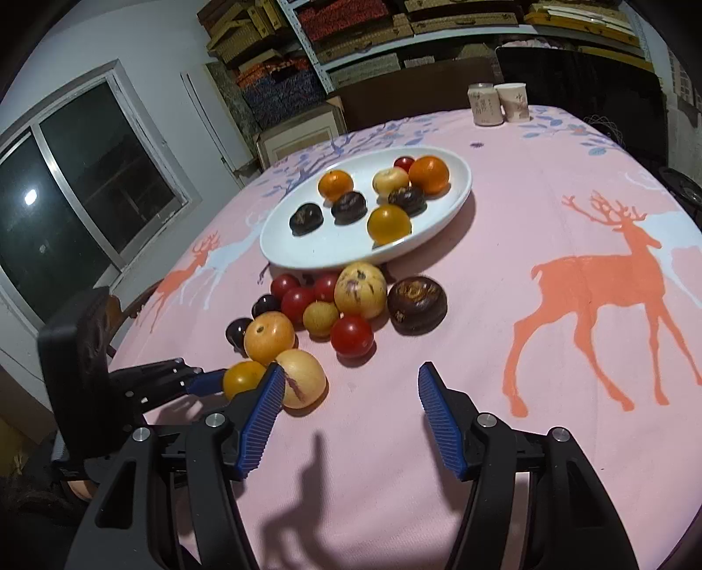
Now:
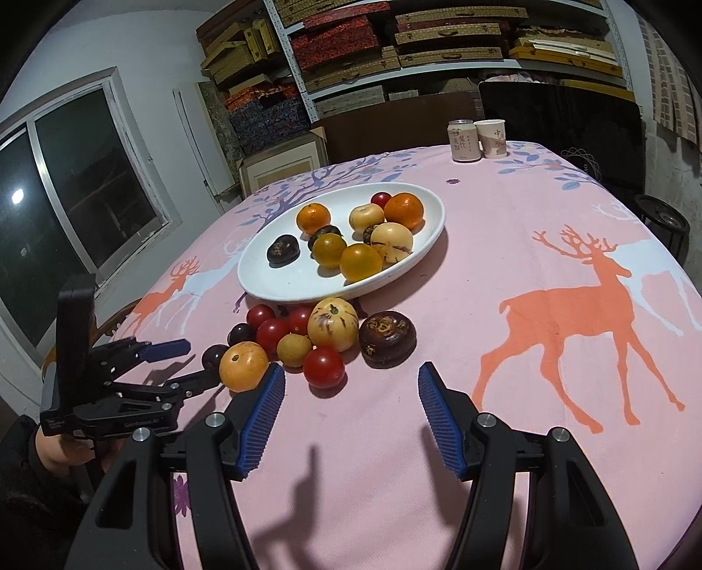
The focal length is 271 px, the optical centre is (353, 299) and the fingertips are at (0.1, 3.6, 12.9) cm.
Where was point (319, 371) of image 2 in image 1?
[347, 339]
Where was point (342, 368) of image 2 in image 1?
[371, 336]
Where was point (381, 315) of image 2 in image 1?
[411, 280]
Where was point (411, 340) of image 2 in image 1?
[442, 306]
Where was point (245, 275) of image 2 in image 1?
[268, 245]
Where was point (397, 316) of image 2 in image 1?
[427, 281]
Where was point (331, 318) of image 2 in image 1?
[359, 285]
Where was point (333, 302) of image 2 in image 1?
[360, 268]
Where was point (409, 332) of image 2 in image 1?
[440, 297]
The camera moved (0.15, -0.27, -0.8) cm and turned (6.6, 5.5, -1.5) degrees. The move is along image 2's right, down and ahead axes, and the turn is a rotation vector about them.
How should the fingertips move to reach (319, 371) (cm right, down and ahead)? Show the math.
Match in image 1: (347, 339)
Lens distortion: small
With the camera's turn undone = (347, 339) rotated by (-6.6, -5.5, 1.5) degrees = (319, 371)
Shift in x = 319 - 319 = 0 px, too small to triangulate
Depth ~ 17.6 cm
Right of the camera = (x - centre x) * depth / focal length = (319 - 353) * 17.6 / 271 = -2.2 cm
Down from the camera = (y - centre y) * depth / focal length = (371 - 299) * 17.6 / 271 = 4.7 cm
From the fingertips = (right, down, depth) - fingertips = (-2.2, 4.7, 17.6) - (0.1, 3.6, 12.9) = (-2.3, 1.1, 4.7) cm
Would closing now pinch that exact spot? no
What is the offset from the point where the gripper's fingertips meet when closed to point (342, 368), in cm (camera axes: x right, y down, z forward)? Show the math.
Match in image 1: (371, 336)
Lens distortion: small
With the camera's turn undone = (371, 336) rotated by (-6.6, -5.5, 1.5) degrees = (344, 369)
Shift in x = 344 - 342 = 2 px, too small to triangulate
Depth ~ 18.1 cm
Right of the camera ~ -0.7 cm
Down from the camera ~ 4.8 cm
From the fingertips = (right, down, depth) - fingertips = (-0.7, 4.8, 18.1) - (0.1, 3.6, 12.9) = (-0.8, 1.2, 5.2) cm
Would closing now pinch that exact spot? no
